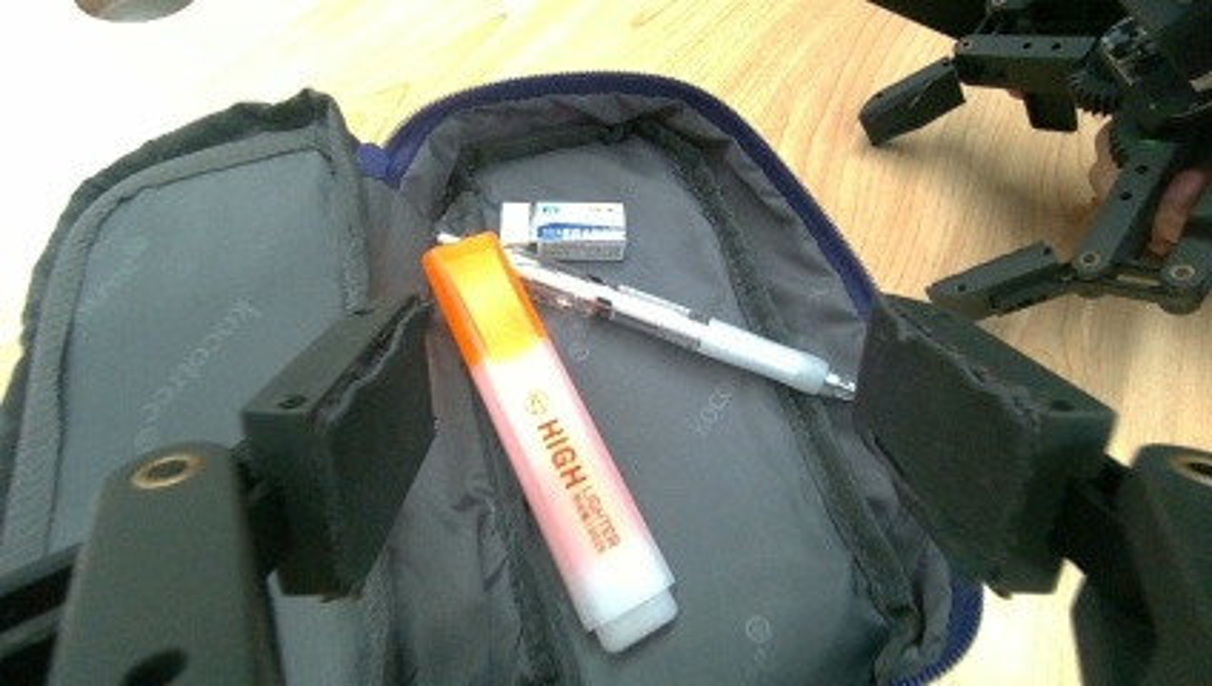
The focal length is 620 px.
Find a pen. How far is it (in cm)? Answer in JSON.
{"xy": [673, 324], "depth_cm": 19.6}
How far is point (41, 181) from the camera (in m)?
0.220
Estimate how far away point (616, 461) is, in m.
0.183
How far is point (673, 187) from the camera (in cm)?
23.2
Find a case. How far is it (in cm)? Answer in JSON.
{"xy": [716, 473], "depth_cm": 18.4}
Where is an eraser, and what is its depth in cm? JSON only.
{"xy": [564, 227], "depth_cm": 21.3}
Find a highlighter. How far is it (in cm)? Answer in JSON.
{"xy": [553, 441], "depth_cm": 16.5}
